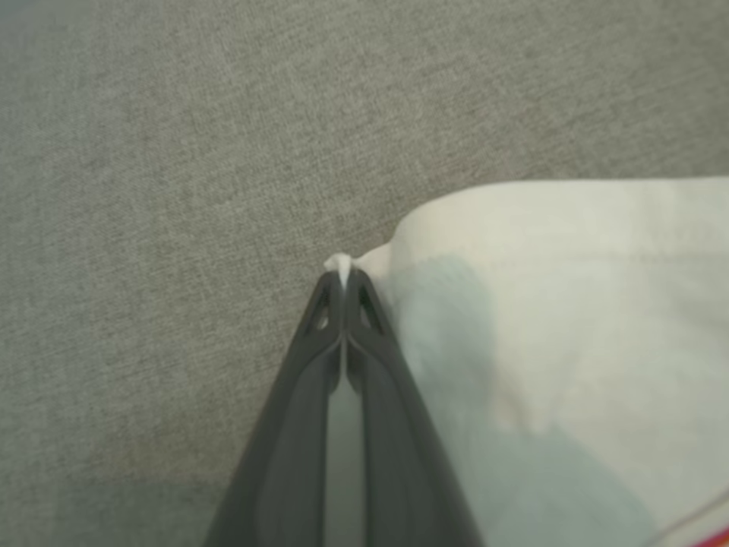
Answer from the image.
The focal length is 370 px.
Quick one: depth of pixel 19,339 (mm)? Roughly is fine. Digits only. 101
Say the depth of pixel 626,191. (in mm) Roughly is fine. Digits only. 94
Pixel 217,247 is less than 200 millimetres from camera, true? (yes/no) Yes.
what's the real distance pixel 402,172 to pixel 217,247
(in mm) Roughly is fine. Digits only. 54
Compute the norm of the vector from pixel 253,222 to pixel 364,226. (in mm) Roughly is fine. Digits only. 31
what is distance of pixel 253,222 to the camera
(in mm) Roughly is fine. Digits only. 100
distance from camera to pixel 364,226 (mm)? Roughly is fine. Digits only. 97
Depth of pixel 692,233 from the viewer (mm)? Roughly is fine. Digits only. 91
